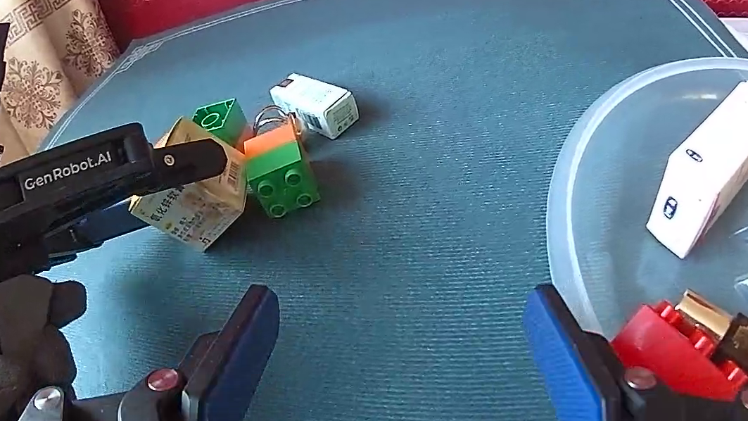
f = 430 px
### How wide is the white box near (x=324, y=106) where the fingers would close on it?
3 centimetres

